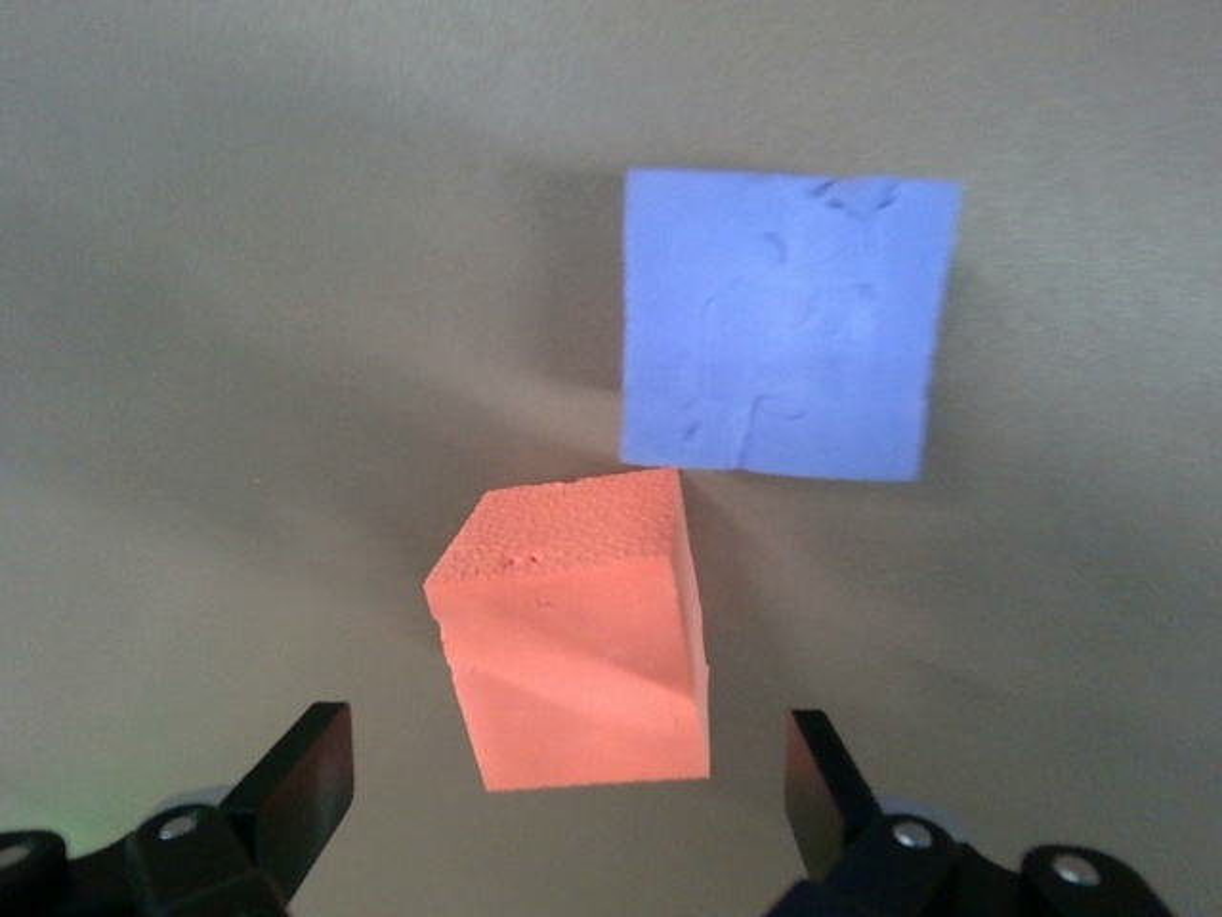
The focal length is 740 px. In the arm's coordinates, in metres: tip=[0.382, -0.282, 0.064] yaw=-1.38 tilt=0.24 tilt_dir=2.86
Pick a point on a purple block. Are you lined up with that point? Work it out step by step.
Purple block: at (783, 295)
Spot straight below the gripper: (581, 704)
Error right in the image ≈ 0.043 m
Error up in the image ≈ 0.097 m
Image right, in the arm's axes = (cos(yaw), sin(yaw)) = (cos(-1.38), sin(-1.38)) = (0.190, -0.982)
Image up, in the arm's axes = (-sin(yaw), cos(yaw)) = (0.982, 0.190)
Move = error right × image right + error up × image up = 0.043 × (0.190, -0.982) + 0.097 × (0.982, 0.190) = (0.103, -0.024) m
Goal = tip + move = (0.382, -0.282) + (0.103, -0.024) = (0.485, -0.306) m
Distance to move = √(0.103² + (-0.024)²) = 0.106 m
Lined up (within 0.02 m)? 0.106 ≥ 0.02, so no
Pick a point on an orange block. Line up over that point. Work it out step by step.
Orange block: at (562, 597)
Spot straight below the gripper: (581, 704)
Error right in the image ≈ -0.003 m
Error up in the image ≈ 0.029 m
Image right, in the arm's axes = (cos(yaw), sin(yaw)) = (cos(-1.38), sin(-1.38)) = (0.190, -0.982)
Image up, in the arm's axes = (-sin(yaw), cos(yaw)) = (0.982, 0.190)
Move = error right × image right + error up × image up = -0.003 × (0.190, -0.982) + 0.029 × (0.982, 0.190) = (0.028, 0.008) m
Goal = tip + move = (0.382, -0.282) + (0.028, 0.008) = (0.410, -0.274) m
Distance to move = √(0.028² + 0.008²) = 0.029 m
Lined up already (within 0.02 m)? 0.029 ≥ 0.02, so no
